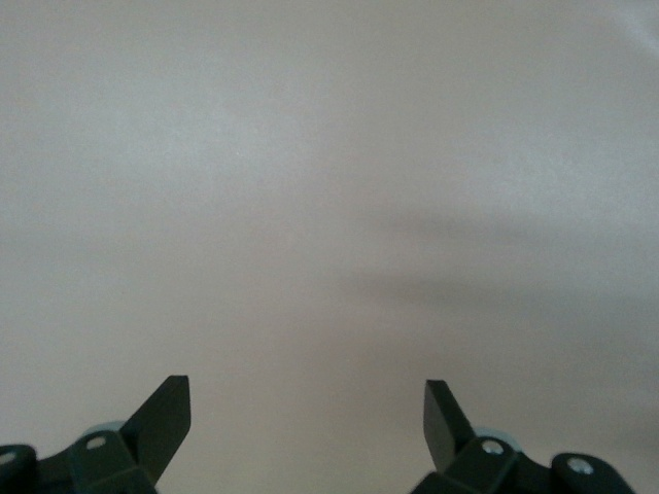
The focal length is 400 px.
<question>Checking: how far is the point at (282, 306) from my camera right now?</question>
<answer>The depth is 602 mm.</answer>
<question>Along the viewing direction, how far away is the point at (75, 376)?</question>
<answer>The camera is 618 mm from the point at (75, 376).</answer>
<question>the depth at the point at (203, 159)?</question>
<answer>567 mm from the camera.</answer>
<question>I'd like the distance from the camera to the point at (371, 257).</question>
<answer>Its depth is about 592 mm.</answer>
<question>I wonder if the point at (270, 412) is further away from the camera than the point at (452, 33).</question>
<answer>yep</answer>
